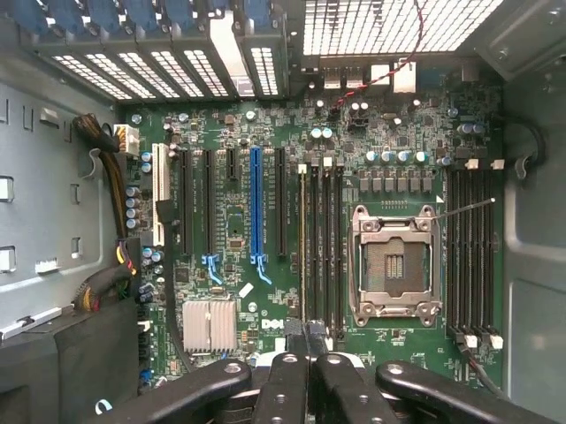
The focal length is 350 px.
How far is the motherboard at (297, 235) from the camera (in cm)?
29.8
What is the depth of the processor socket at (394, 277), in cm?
29.3
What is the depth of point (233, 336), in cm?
29.3
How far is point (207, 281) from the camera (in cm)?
30.3
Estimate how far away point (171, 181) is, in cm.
30.3
